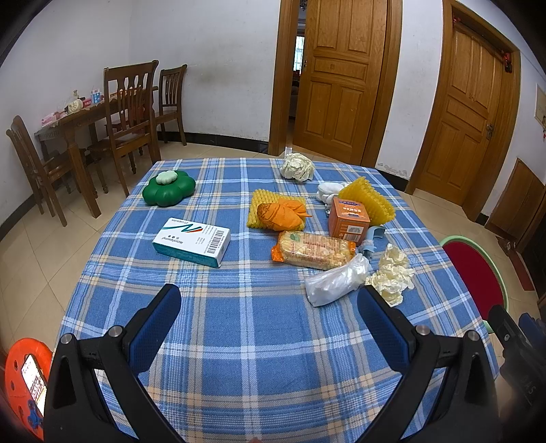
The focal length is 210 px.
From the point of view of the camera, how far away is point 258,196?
32.0 cm

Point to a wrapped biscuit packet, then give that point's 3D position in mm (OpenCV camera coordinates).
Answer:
(312,249), at (48, 28, 238)

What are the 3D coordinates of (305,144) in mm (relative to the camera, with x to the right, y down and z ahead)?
(367, -860, 2087)

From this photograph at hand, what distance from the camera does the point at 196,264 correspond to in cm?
23.6

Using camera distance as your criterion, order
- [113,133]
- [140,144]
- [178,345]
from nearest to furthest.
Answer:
[178,345] < [113,133] < [140,144]

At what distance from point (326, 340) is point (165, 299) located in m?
0.154

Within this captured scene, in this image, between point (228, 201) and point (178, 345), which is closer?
point (178, 345)

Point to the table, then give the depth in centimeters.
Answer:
(259,341), 17.2 centimeters

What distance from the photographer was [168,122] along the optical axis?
1987 millimetres

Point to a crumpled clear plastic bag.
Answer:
[336,281]

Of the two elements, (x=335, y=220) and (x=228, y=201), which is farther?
(x=228, y=201)

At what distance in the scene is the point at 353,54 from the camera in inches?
50.79

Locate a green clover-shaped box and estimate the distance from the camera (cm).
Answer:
(169, 193), 30.6 cm

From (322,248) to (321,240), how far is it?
1.3 centimetres

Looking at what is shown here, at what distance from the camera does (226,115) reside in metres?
1.810

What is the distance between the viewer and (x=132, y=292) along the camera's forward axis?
0.193m

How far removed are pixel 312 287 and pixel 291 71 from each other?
1.933m

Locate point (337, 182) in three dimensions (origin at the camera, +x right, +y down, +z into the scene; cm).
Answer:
(13.9, -9.1, 41.8)

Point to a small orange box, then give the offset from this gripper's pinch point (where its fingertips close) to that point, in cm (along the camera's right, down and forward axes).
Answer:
(349, 218), offset (9.8, -4.3, 11.9)

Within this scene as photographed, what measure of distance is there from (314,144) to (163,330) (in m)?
2.199

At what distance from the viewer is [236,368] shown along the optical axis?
15.0 cm

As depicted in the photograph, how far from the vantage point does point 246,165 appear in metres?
0.445
